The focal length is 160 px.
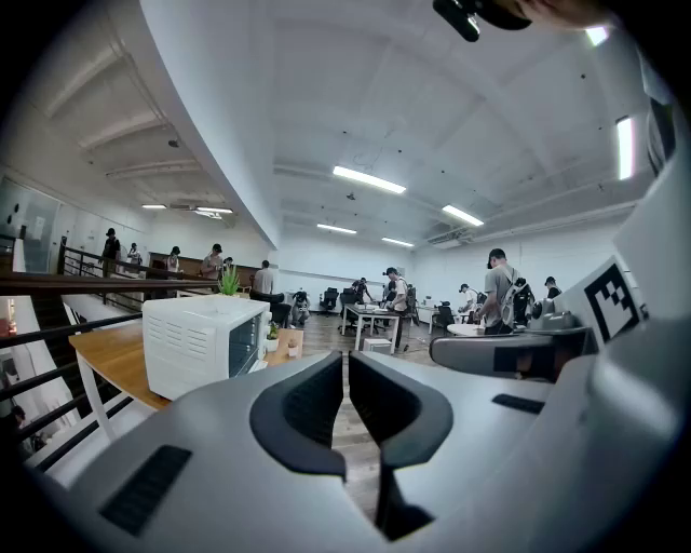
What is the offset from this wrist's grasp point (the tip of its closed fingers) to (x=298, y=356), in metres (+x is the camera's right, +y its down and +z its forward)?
(-0.243, 0.385, 0.675)

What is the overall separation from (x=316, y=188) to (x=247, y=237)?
3.16 metres

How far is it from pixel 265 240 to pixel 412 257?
5.34 metres

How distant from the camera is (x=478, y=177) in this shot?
2499mm

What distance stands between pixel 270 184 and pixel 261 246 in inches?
107.64

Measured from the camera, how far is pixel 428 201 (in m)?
3.79

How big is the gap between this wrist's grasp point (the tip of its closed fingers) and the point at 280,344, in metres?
0.96

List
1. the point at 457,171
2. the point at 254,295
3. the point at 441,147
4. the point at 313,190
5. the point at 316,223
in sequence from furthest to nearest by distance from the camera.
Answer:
the point at 316,223
the point at 313,190
the point at 457,171
the point at 441,147
the point at 254,295

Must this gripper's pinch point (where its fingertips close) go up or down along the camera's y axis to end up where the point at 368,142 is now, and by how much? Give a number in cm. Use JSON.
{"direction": "up", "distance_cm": 230.5}

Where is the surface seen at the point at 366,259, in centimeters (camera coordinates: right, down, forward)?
(85.1, -50.5, 598.7)

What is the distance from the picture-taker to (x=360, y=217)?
16.467ft

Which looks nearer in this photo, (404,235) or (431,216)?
(431,216)

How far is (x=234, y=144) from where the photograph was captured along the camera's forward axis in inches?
54.94

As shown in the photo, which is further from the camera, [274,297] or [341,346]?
[341,346]

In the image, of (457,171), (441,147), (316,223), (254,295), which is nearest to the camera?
(254,295)

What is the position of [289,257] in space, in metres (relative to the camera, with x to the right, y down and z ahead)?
(-1.885, -0.555, 5.574)

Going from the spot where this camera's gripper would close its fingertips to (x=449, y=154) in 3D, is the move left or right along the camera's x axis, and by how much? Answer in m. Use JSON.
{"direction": "right", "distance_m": 1.894}

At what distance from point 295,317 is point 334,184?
3367 millimetres

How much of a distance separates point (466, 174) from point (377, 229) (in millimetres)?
3386

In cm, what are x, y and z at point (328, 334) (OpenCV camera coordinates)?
(-34.7, 143.4, 369.4)

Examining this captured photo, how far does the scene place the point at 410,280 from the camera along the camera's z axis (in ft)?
20.06

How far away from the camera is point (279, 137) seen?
90.37 inches

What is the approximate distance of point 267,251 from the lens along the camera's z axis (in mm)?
5361

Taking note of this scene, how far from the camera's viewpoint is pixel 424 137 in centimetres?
204.2

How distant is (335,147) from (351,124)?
0.56 metres

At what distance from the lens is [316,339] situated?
3.24 metres

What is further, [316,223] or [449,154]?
[316,223]
